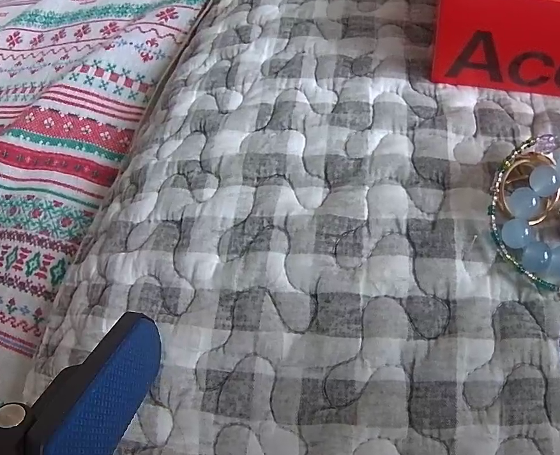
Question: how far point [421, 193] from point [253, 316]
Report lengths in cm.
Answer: ~8.2 cm

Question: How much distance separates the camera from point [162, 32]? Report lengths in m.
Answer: ~0.309 m

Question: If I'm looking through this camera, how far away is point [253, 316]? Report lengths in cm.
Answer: ~17.0 cm

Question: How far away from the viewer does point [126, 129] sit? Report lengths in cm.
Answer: ~30.3 cm

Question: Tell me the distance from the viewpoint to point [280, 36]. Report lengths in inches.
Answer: ~9.4 in

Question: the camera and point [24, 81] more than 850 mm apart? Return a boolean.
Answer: false

